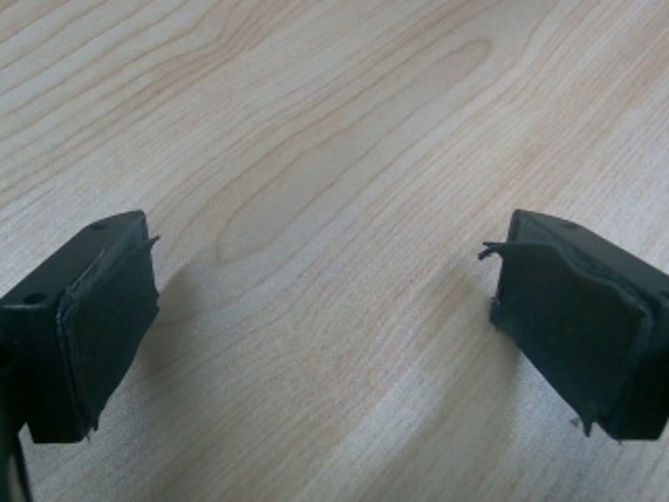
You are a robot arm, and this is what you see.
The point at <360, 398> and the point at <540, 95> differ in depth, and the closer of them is the point at <360, 398>.
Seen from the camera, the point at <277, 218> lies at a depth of 111 millimeters.
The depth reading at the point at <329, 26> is 140 millimeters.
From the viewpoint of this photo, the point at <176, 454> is 89 millimeters away.
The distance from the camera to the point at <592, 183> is 124 millimeters.
